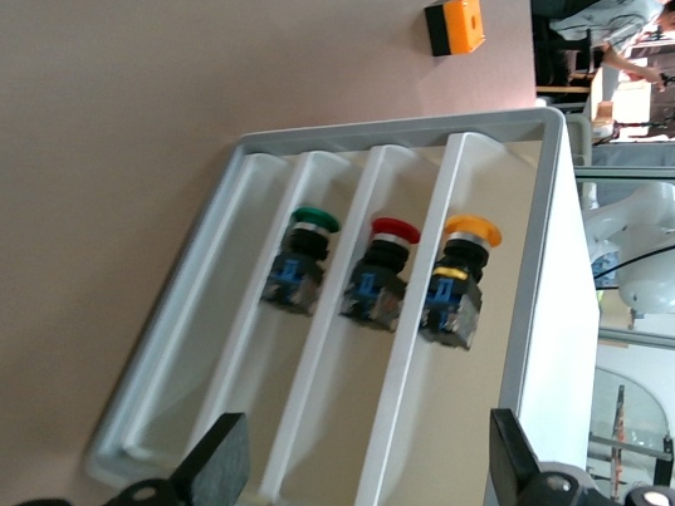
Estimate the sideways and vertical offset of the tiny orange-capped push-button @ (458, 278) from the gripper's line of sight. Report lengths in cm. 4.5 right, 3.0 up
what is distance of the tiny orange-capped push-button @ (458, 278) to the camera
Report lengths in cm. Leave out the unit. 29.6
